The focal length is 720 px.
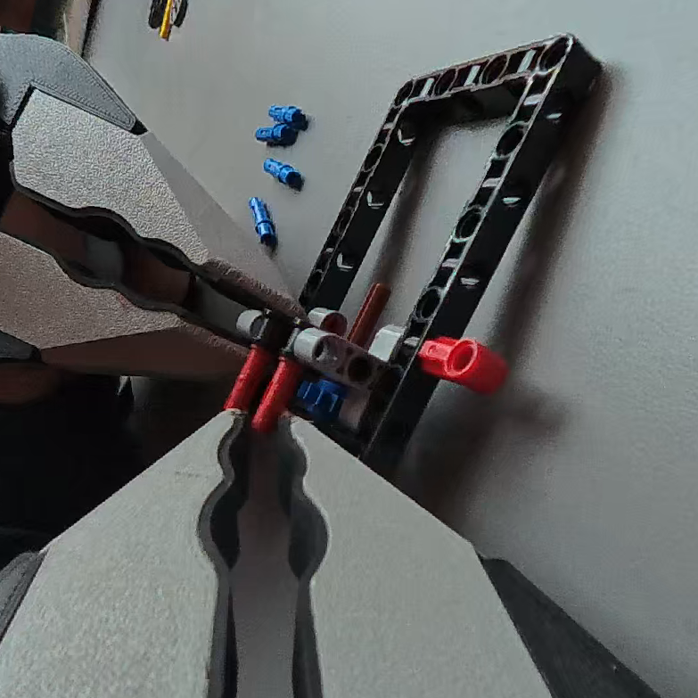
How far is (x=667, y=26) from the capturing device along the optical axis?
0.14m

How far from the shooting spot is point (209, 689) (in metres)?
0.07

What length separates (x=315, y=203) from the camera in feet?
0.76

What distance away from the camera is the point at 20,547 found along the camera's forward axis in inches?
12.63

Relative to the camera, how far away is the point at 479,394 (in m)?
0.13

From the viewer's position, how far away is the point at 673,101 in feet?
0.43

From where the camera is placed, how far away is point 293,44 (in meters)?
0.28
